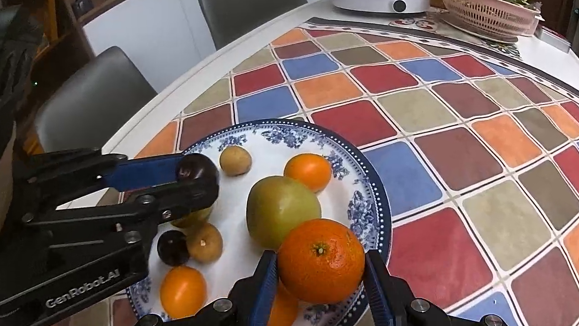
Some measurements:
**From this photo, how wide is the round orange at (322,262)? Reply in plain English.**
The span of the round orange at (322,262) from edge to edge is 0.039 metres.

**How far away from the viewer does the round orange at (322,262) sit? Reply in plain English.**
The round orange at (322,262) has a depth from the camera of 0.103 metres.

